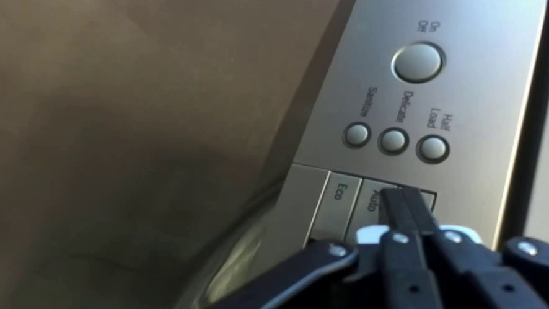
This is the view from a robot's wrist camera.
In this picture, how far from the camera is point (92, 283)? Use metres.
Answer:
0.766 metres.
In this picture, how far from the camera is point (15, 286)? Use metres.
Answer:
0.748 metres.
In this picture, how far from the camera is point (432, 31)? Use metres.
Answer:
0.207 metres.
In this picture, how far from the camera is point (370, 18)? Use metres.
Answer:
0.225 metres.
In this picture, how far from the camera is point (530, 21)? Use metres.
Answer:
0.193 metres.
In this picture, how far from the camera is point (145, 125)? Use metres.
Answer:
0.872 metres.
